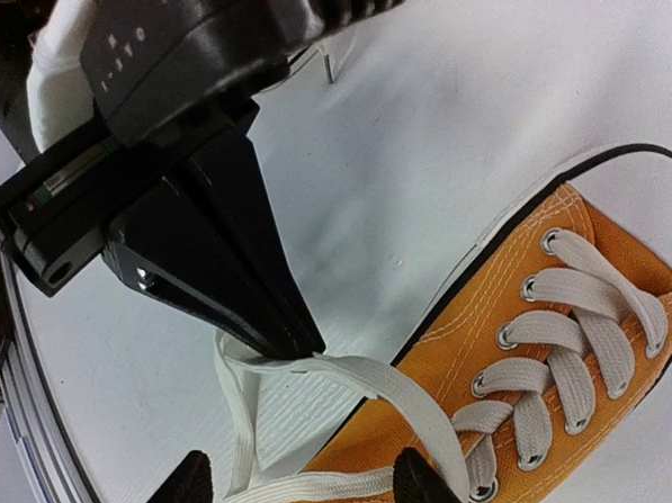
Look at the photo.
If you want to line up with the shoe seen at (543, 346), is it a left or a right move? Answer: right
Which way, up or down in its own camera frame, should the end effector shift to point directly at the shoe seen at (543, 346)? Answer: up
Along the gripper's pointing direction, would the shoe seen at (543, 346) lie beyond a 1 inch advance? Reply YES or NO. Answer: NO
